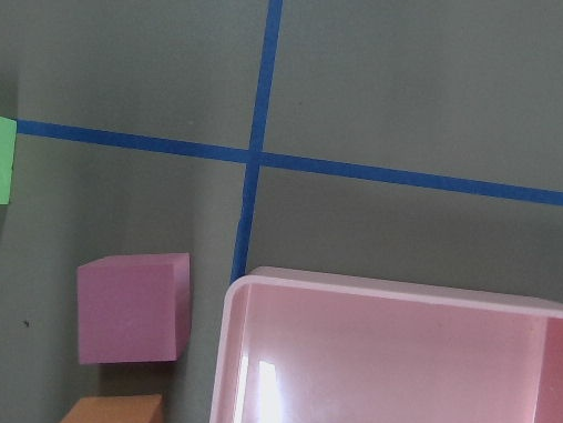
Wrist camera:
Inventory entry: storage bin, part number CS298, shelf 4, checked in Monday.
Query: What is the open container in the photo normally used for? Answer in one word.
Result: Storage
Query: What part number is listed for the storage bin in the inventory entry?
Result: The storage bin's part number is CS298.
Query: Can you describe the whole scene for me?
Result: A grey surface is marked with two crossing blue lines. A pink open container sits at the lower right, with a pink block to its left and an orange block below that one. Part of a bright green object shows at the left edge.
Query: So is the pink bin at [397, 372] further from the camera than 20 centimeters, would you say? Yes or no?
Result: Yes
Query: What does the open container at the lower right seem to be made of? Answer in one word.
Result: Plastic
